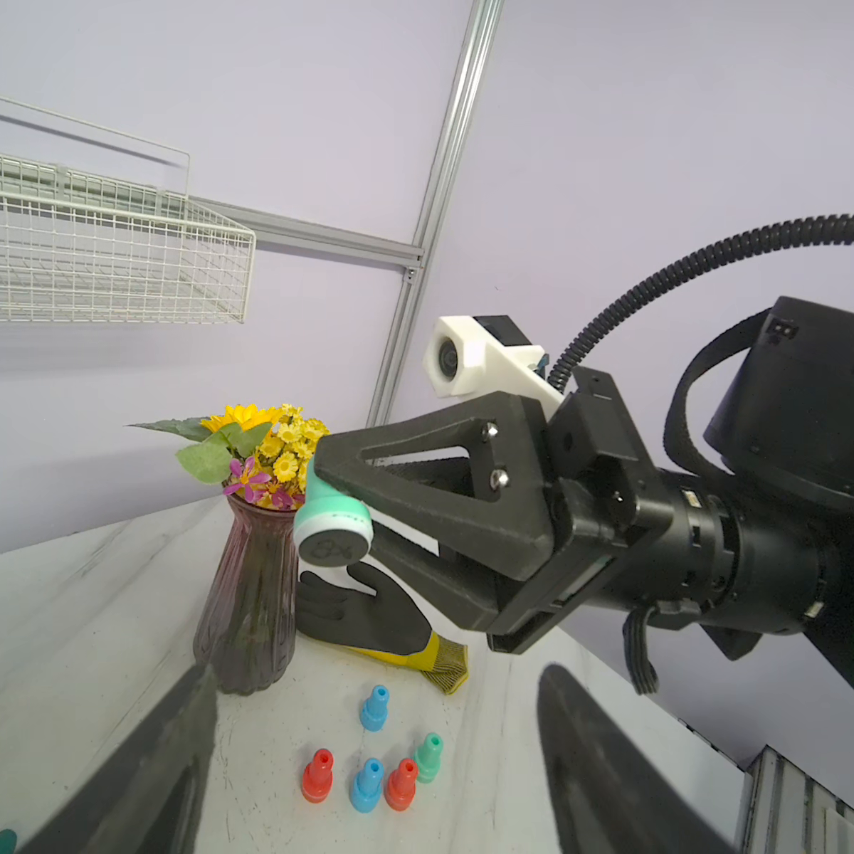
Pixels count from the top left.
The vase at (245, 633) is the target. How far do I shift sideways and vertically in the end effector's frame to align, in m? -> The gripper should go 0.131 meters left and 0.286 meters down.
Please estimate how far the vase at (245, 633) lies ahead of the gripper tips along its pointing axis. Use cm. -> 25.9 centimeters forward.
